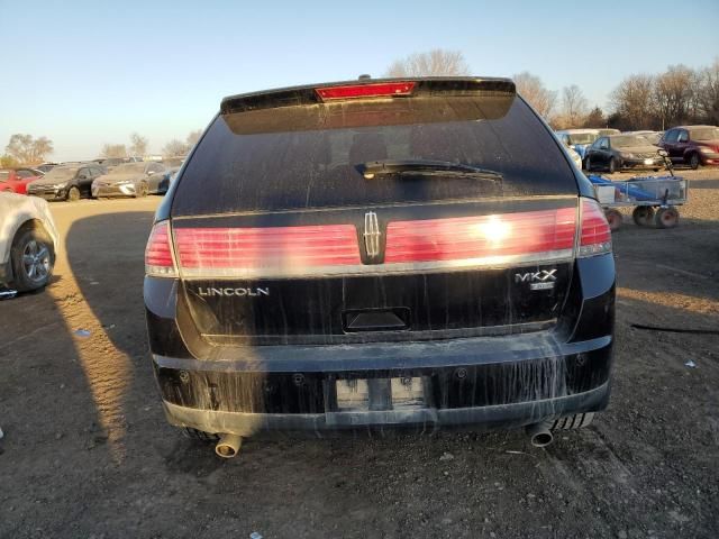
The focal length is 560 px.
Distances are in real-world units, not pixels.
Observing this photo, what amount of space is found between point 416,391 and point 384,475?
0.72m

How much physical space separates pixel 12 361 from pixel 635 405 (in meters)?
4.60

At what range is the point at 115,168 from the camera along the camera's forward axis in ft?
82.7

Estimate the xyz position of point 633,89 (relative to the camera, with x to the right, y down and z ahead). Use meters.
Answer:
(36.10, -23.79, 73.38)

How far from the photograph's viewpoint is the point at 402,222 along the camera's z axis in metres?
2.14

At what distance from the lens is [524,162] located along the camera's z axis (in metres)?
2.32

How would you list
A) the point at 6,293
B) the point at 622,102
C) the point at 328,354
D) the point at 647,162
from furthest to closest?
the point at 622,102 → the point at 647,162 → the point at 6,293 → the point at 328,354

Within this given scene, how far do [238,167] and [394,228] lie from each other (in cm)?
79

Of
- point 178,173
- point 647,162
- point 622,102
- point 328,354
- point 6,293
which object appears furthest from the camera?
point 622,102

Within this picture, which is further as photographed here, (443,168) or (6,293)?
(6,293)

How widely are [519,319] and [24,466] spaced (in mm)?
2636

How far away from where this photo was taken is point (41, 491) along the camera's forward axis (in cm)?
268

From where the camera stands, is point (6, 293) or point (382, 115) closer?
point (382, 115)

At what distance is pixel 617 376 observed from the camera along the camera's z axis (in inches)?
143

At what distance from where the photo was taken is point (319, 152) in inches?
96.8

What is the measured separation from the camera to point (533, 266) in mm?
2189

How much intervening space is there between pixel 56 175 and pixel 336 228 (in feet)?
88.8

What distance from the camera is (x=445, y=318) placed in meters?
2.24

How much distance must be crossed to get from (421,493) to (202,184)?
1.69 metres

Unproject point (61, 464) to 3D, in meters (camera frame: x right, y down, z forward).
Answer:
(-1.57, 1.02, 2.92)

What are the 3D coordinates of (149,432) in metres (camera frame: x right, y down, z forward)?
(-1.21, 0.94, 3.20)

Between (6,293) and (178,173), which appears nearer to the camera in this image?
(178,173)

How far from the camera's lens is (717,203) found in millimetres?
11945
